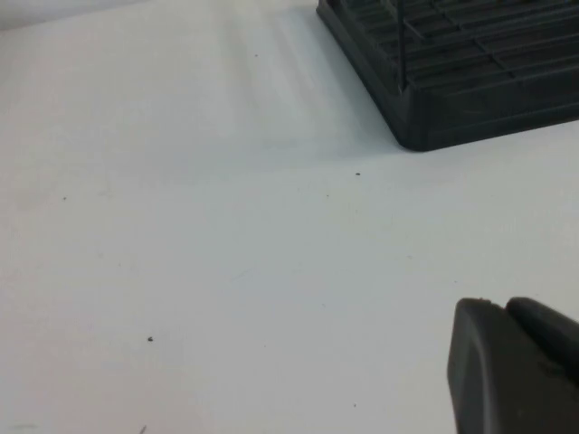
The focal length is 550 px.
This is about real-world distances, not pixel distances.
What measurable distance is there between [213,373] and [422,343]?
10.4cm

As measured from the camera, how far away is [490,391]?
0.247 ft

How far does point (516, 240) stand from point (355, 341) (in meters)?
0.110

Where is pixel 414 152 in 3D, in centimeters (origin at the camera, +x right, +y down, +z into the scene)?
(9.2, -5.1, 38.6)

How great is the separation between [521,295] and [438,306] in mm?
41

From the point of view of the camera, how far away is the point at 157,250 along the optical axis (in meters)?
0.355

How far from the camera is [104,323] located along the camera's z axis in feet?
1.034

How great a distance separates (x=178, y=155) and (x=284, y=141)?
8.6 cm

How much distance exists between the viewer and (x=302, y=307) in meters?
0.297

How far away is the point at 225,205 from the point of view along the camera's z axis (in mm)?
378

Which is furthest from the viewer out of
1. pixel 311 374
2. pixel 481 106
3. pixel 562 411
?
pixel 481 106

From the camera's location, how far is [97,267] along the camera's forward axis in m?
0.354

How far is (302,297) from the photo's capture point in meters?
0.303

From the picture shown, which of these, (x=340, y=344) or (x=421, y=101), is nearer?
(x=340, y=344)

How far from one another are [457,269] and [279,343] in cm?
10.4

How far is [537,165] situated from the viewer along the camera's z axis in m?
0.351

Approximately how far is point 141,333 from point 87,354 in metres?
0.030

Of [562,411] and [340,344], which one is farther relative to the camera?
[340,344]

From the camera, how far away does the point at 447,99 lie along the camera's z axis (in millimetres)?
371

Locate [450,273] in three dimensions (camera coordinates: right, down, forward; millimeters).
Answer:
(90, 27, 296)

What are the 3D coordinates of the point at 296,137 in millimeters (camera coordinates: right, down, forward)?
(10, -68, 428)

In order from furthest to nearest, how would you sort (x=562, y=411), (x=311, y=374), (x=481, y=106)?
(x=481, y=106) > (x=311, y=374) > (x=562, y=411)
